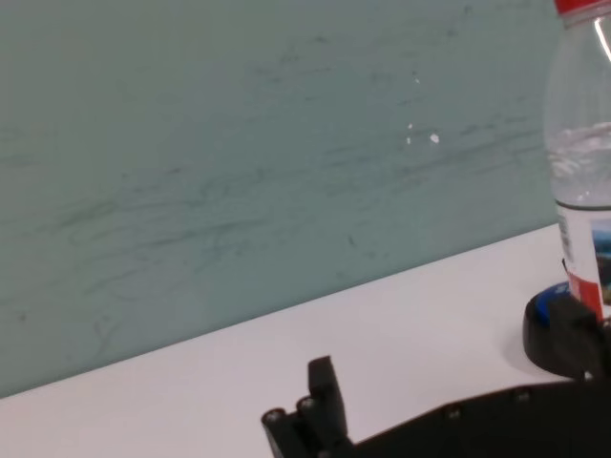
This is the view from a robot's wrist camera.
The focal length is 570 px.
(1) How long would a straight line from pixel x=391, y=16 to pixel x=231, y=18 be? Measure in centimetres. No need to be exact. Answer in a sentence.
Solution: I'd say 15 cm.
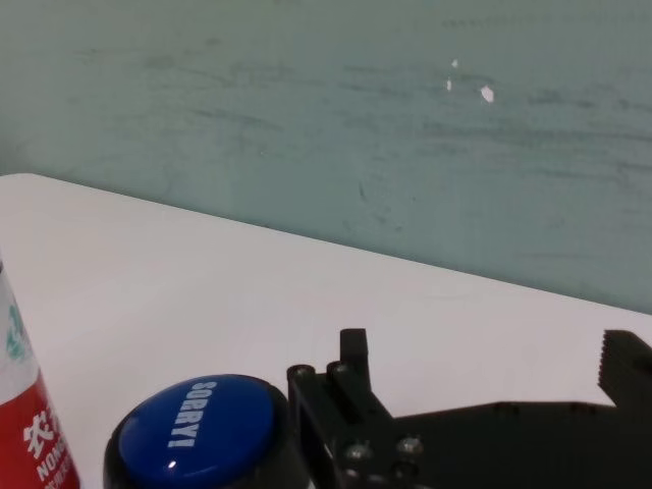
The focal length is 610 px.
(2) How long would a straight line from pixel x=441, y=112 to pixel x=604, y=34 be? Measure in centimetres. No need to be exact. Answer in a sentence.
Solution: I'd say 11 cm.
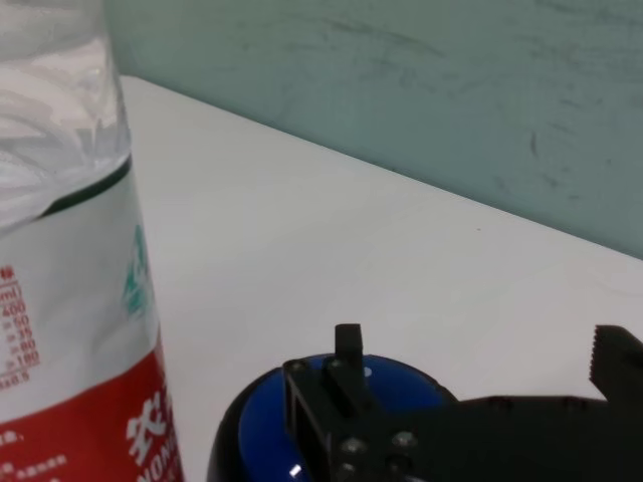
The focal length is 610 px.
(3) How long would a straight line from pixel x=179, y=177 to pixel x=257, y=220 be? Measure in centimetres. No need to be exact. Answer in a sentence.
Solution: I'd say 11 cm.
